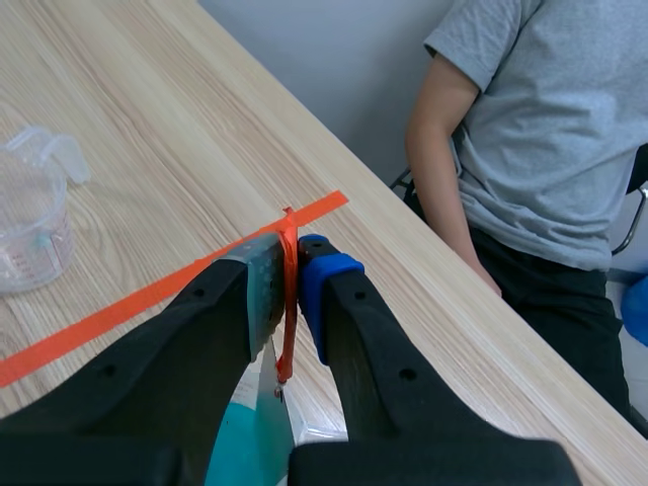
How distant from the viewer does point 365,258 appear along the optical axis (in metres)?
0.434

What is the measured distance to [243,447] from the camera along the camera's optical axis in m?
0.283

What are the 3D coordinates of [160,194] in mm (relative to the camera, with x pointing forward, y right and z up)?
(409, -176, 48)

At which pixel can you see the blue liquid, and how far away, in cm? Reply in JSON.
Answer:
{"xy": [244, 444], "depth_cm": 28.4}

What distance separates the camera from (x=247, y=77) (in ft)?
1.826

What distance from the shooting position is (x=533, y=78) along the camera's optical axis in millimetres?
644

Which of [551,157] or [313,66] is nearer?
[551,157]

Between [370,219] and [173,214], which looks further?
[370,219]

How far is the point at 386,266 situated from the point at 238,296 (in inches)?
13.82

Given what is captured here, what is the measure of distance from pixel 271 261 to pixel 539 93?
2.262 ft

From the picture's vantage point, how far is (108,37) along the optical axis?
1.722 ft

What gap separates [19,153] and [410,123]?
613 mm

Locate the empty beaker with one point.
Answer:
(30, 218)

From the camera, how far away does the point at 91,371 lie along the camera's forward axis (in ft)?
0.205

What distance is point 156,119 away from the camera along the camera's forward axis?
46.5 cm

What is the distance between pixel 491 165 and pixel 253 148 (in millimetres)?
448

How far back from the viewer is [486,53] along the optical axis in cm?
65.5

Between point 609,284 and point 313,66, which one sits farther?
point 609,284

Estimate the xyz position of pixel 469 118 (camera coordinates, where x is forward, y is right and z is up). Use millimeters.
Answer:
(740, 261, 229)
